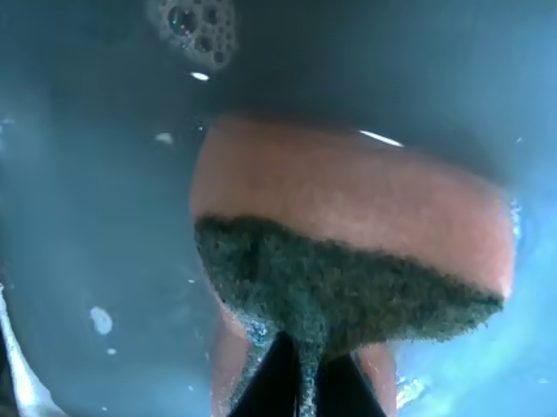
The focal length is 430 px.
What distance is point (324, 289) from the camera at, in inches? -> 2.8 inches
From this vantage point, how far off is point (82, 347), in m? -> 0.119 metres
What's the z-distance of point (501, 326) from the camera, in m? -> 0.095 metres
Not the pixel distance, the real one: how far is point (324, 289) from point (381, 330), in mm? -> 13 millimetres
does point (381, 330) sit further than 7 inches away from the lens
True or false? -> False
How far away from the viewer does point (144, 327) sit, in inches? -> 4.3 inches
